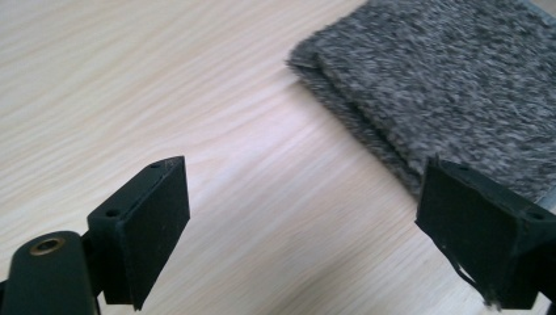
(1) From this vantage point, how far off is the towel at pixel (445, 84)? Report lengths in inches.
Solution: 6.0 in
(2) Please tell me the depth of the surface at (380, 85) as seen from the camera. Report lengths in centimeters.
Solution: 15.1 cm
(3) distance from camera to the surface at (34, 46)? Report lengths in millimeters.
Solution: 214 mm
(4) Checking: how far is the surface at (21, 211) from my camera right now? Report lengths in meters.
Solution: 0.154 m
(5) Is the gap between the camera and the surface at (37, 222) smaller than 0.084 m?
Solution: No
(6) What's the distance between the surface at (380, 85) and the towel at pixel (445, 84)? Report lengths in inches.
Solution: 1.4 in
